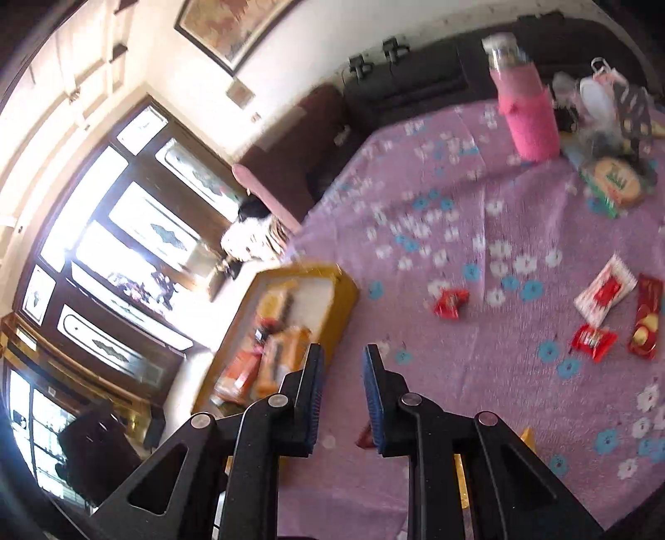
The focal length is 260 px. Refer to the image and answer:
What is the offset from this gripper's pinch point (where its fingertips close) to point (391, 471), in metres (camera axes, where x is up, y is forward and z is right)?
(-0.140, 0.064, 0.049)

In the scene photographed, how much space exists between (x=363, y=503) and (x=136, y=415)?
11.148 ft

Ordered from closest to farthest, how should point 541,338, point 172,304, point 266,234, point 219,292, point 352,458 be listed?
point 541,338 < point 352,458 < point 266,234 < point 172,304 < point 219,292

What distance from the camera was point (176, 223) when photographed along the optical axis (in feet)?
8.58

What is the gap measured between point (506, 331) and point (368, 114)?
1.57 metres

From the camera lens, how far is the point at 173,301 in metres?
2.69

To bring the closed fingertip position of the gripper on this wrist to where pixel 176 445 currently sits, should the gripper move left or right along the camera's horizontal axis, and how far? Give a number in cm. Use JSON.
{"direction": "left", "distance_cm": 4.7}

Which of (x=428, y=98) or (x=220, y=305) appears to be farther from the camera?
(x=220, y=305)

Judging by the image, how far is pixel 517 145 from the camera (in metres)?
0.27

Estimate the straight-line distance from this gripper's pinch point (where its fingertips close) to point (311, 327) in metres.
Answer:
0.24

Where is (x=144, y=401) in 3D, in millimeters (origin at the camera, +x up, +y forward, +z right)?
(-1514, 2367, -2551)

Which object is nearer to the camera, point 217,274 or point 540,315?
point 540,315

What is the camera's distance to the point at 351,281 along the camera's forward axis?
1.138ft

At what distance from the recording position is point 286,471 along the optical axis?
25.4cm

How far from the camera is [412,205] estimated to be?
36.2 cm

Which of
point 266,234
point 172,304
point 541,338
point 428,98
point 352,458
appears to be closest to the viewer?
point 541,338

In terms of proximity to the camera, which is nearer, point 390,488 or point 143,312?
point 390,488

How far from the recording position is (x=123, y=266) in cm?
217.8

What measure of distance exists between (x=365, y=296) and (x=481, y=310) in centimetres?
15.8

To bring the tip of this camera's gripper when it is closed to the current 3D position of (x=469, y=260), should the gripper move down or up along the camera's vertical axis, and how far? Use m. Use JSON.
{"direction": "up", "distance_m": 0.065}

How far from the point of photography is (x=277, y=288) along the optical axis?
44.6 centimetres

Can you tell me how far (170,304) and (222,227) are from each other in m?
1.20

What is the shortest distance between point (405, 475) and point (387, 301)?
205 millimetres

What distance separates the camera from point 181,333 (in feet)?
7.72

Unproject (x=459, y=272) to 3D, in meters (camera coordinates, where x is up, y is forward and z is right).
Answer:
(0.015, 0.269, 0.136)

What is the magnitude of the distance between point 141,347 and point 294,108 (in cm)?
306.3

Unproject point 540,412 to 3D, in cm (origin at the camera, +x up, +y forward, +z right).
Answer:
(-10.5, 14.3, 16.6)
